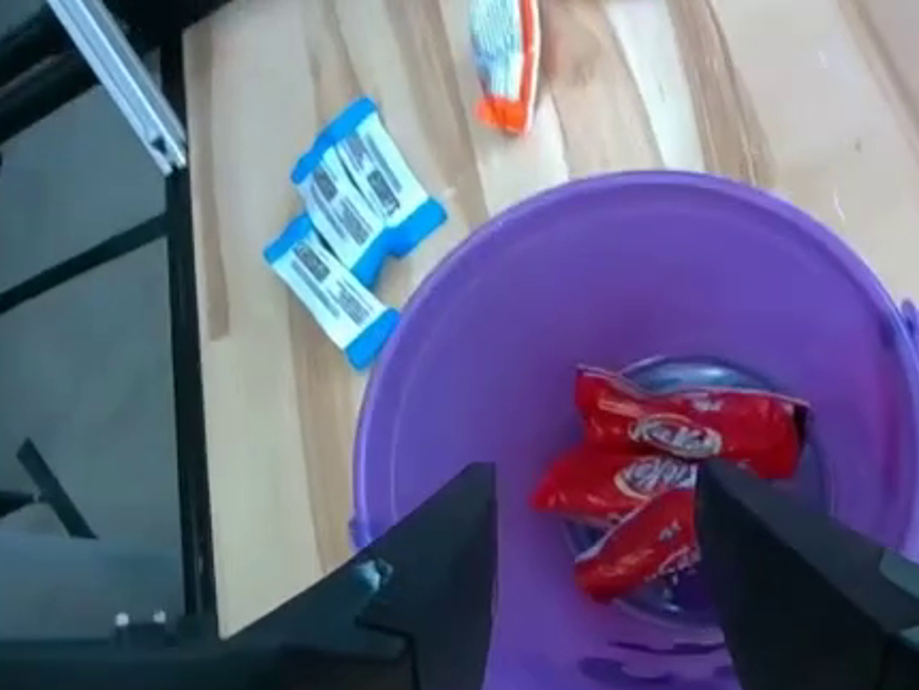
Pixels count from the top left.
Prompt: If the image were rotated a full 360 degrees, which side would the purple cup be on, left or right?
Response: right

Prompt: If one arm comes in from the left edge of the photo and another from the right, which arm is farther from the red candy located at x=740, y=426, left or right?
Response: left

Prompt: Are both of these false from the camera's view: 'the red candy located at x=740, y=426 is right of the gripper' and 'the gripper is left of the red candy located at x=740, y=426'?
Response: no

